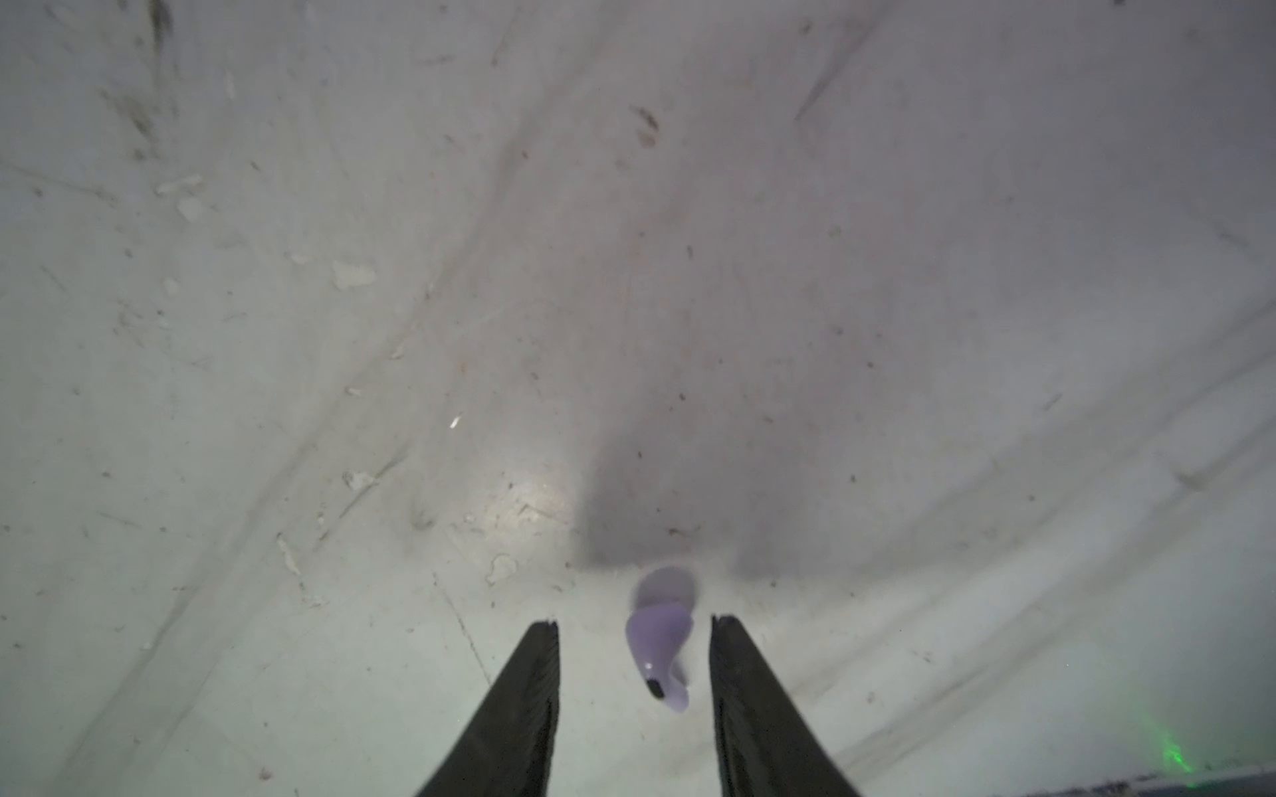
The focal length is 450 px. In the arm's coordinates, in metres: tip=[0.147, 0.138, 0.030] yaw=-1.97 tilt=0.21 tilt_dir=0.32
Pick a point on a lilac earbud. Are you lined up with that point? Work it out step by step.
Lilac earbud: pixel (658, 629)
Going straight down, the gripper lands at: (635, 580)
Error right in the picture ≈ 0.006 m
Error up in the picture ≈ -0.007 m
Picture right, in the arm's axes = (cos(yaw), sin(yaw)) = (cos(-1.97), sin(-1.97)) = (-0.389, -0.921)
Picture up, in the arm's axes = (-sin(yaw), cos(yaw)) = (0.921, -0.389)
Move = error right × picture right + error up × picture up = 0.006 × (-0.389, -0.921) + (-0.007) × (0.921, -0.389) = (-0.009, -0.003) m
New position = tip + move = (0.147, 0.138) + (-0.009, -0.003) = (0.138, 0.135) m
Distance to move = √((-0.009)² + (-0.003)²) = 0.009 m
Lined up (within 0.02 m)? 0.009 < 0.02, so yes
